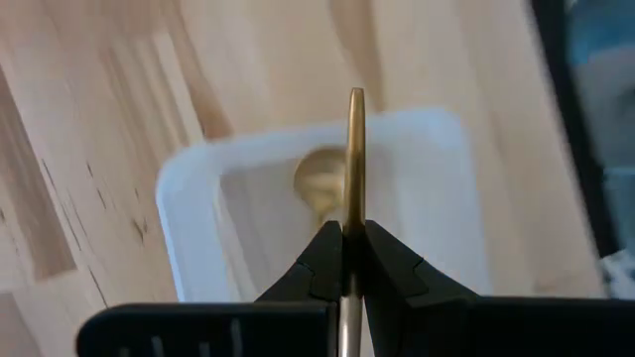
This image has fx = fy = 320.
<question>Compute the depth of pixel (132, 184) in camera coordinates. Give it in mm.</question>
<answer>184 millimetres, roughly.</answer>
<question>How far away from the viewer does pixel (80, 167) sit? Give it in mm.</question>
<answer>Approximately 180 millimetres.</answer>
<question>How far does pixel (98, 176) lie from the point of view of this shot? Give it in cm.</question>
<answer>About 18.1 centimetres.</answer>
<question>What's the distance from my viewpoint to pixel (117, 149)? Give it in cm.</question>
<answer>I'd say 18.3 centimetres.</answer>
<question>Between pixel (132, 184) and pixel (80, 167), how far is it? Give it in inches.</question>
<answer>Around 1.2 inches, point to point.</answer>
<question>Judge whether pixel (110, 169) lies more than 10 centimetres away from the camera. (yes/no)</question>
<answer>Yes</answer>
